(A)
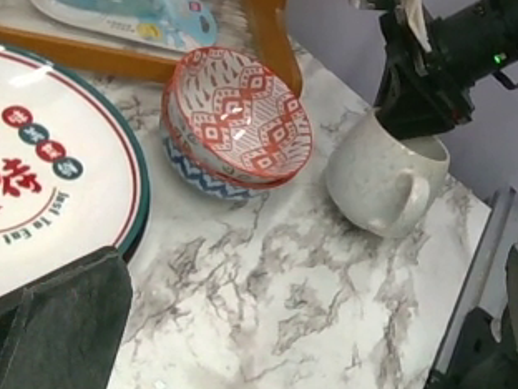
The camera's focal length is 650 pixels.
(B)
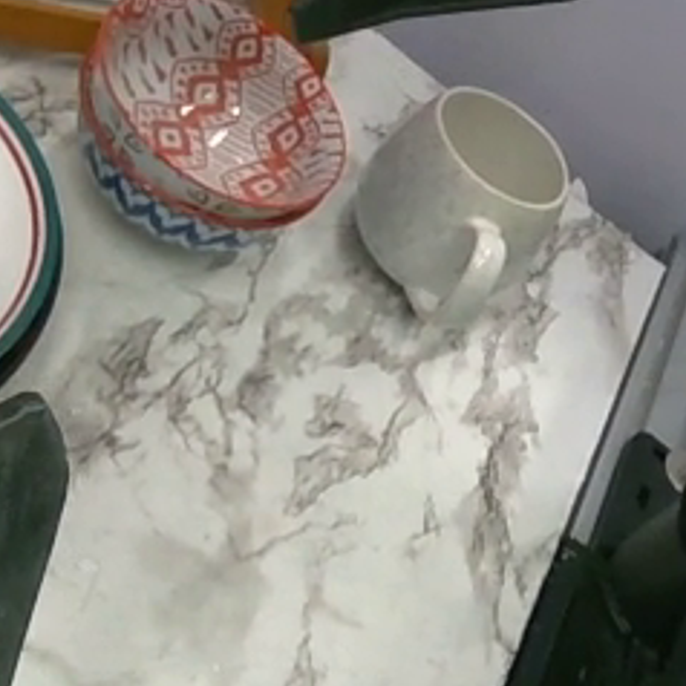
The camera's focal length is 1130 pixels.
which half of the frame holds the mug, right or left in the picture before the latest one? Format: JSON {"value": "right"}
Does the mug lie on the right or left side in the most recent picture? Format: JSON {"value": "right"}
